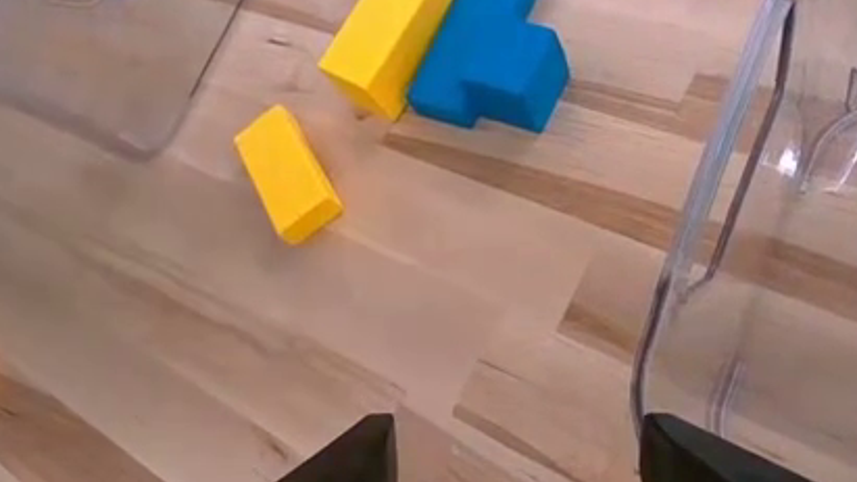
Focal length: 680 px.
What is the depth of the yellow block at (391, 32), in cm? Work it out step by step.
Actual size ≈ 3.6 cm
Edges: (349, 14), (426, 48)
Apparent size = √((426 - 349)² + (48 - 14)²) = 84 px
Depth = focal length · actual size / apparent size = 680 · 3.6 / 84 = 29.1 cm
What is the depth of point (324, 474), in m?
0.082
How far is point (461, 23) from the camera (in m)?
0.284
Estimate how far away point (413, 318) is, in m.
0.279
